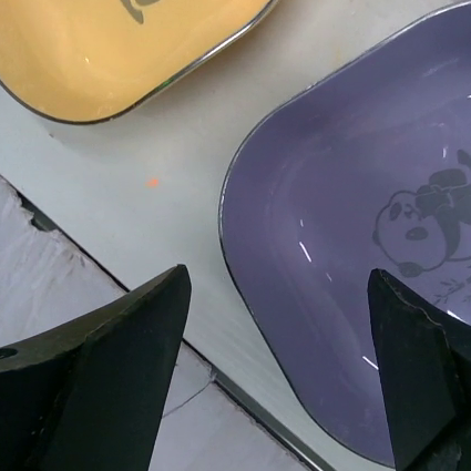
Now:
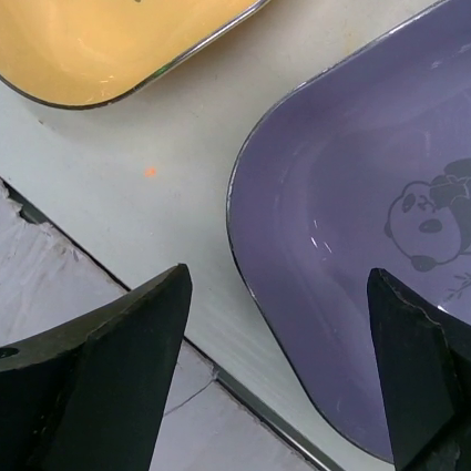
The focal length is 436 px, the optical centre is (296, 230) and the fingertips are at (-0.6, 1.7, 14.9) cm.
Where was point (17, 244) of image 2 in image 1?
[28, 250]
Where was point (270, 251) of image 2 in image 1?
[261, 256]
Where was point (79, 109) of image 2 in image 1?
[83, 124]
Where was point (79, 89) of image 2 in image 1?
[84, 105]
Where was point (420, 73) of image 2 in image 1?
[404, 87]
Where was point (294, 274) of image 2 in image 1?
[284, 278]
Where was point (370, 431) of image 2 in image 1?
[353, 431]
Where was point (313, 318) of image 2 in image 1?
[302, 321]
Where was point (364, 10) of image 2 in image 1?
[350, 29]
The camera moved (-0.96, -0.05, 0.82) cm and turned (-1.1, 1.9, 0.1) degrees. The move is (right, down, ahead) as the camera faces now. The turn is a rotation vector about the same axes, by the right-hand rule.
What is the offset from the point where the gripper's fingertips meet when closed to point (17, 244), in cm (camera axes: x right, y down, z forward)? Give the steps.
Same point in image 1: (28, 250)
Lens distortion: small
With the camera's turn undone = (28, 250) rotated by (1.1, -1.9, -0.1) degrees = (8, 242)
Disparity in x = 8 − 17 = -9 px, too small to triangulate
Estimated depth ≈ 21.2 cm
Right of the camera ≈ -13.8 cm
Down from the camera ≈ 0.7 cm
Offset = (right, down, depth) − fingertips = (-13.8, 0.7, 21.2) − (-0.6, 1.7, 14.9) = (-13.2, -1.0, 6.3) cm
Would closing now pinch that exact spot? no
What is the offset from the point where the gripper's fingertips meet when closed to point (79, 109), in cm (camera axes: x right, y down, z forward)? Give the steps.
Same point in image 1: (83, 124)
Lens distortion: small
With the camera's turn undone = (83, 124) rotated by (1.1, -1.9, -0.1) degrees = (63, 114)
Disparity in x = 63 − 79 = -16 px
Pixels from centre = 63 − 296 = -233 px
Depth = (focal length × move right − pixels from centre × move ahead) / disparity = (436 × (-0.96) − (-233) × 0.82) / (-16) = (-418.56 − (-191.06)) / (-16) = -227.5 / (-16) = 14.2 cm
Right of the camera = (x − centre x) × depth / focal length = (79 − 296) × 14.2 / 436 = -7.1 cm
Down from the camera = (y − centre y) × depth / focal length = (109 − 230) × 14.2 / 436 = -3.9 cm
Offset = (right, down, depth) − fingertips = (-7.1, -3.9, 14.2) − (-0.6, 1.7, 14.9) = (-6.5, -5.6, -0.7) cm
Would closing now pinch that exact spot? no
